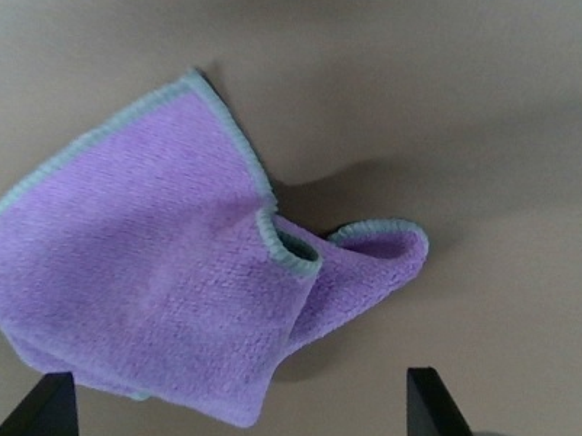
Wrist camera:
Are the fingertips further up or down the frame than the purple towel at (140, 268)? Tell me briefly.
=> In the frame, the fingertips appear further down.
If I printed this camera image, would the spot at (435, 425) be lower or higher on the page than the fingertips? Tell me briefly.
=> The spot at (435, 425) is lower in the camera image.
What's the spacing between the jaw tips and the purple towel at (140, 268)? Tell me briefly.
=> Around 7.9 cm to the purple towel at (140, 268).
